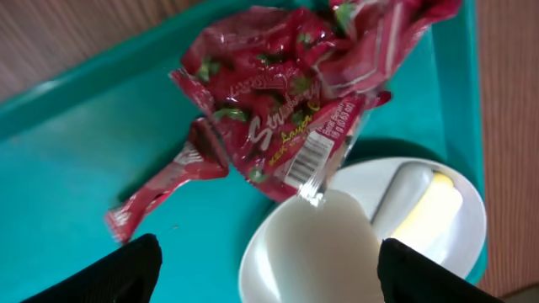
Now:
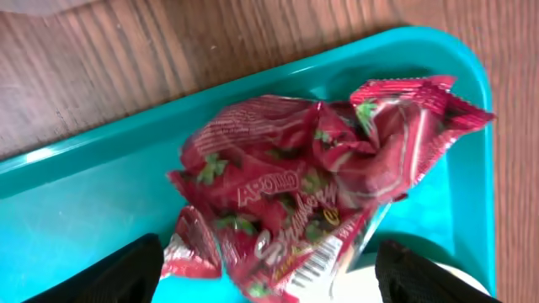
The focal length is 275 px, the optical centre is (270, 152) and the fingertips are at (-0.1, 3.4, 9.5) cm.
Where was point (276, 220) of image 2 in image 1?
[264, 108]
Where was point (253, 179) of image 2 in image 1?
[244, 78]
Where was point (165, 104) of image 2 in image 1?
[163, 22]
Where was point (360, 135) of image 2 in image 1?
[340, 34]
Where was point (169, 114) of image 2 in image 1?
[168, 30]
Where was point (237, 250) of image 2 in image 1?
[234, 136]
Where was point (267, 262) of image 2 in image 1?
[261, 147]
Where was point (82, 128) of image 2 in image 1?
[96, 53]
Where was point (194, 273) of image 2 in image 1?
[207, 174]
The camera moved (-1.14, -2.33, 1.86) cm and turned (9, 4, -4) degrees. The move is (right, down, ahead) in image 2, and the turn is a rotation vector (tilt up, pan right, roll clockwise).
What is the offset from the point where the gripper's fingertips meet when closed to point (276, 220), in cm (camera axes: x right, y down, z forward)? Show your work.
In image 1: (264, 108)
Lens distortion: small
Without the rotation = (264, 108) rotated by (-9, -4, 4) degrees = (246, 150)
Parallax in y = 150 − 220 = -70 px
Pixels from centre = 150 − 152 = -2 px
Depth = (focal length × move down − pixels from centre × move ahead) ÷ parallax = (275 × (-2.33) − (-2) × 1.86) ÷ (-70) = (-640.75 − (-3.72)) ÷ (-70) = -637.03 ÷ (-70) = 9.1 cm
Right of the camera = (x − centre x) × depth ÷ focal length = (276 − 270) × 9.1 ÷ 275 = 0.2 cm
Down from the camera = (y − centre y) × depth ÷ focal length = (220 − 152) × 9.1 ÷ 275 = 2.3 cm
Offset = (right, down, depth) − fingertips = (0.2, 2.3, 9.1) − (-0.1, 3.4, 9.5) = (0.3, -1.1, -0.4) cm
Is that point where the fingertips would close? maybe
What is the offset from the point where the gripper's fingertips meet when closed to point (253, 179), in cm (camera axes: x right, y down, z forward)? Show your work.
In image 1: (244, 78)
Lens distortion: small
Without the rotation = (244, 78) rotated by (-9, -4, 4) degrees = (229, 120)
Parallax in y = 120 − 179 = -59 px
Pixels from centre = 120 − 152 = -32 px
Depth = (focal length × move down − pixels from centre × move ahead) ÷ parallax = (275 × (-2.33) − (-32) × 1.86) ÷ (-59) = (-640.75 − (-59.52)) ÷ (-59) = -581.23 ÷ (-59) = 9.9 cm
Right of the camera = (x − centre x) × depth ÷ focal length = (253 − 270) × 9.9 ÷ 275 = -0.6 cm
Down from the camera = (y − centre y) × depth ÷ focal length = (179 − 152) × 9.9 ÷ 275 = 1.0 cm
Offset = (right, down, depth) − fingertips = (-0.6, 1.0, 9.9) − (-0.1, 3.4, 9.5) = (-0.5, -2.4, 0.4) cm
Is that point where the fingertips would close? no
